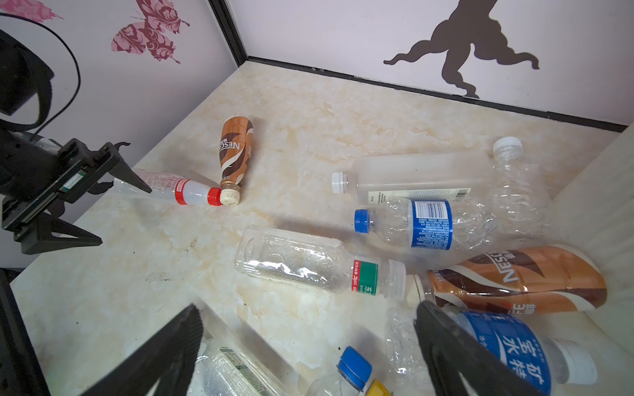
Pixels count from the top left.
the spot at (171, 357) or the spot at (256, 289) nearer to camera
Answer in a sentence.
Checking the spot at (171, 357) against the spot at (256, 289), the one with less depth is the spot at (171, 357).
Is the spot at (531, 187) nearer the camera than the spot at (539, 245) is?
No.
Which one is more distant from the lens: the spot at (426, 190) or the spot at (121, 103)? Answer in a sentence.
Of the two, the spot at (426, 190) and the spot at (121, 103), the farther is the spot at (121, 103).
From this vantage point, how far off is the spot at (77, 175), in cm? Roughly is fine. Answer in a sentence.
In camera coordinates, the spot at (77, 175) has a depth of 26 cm.
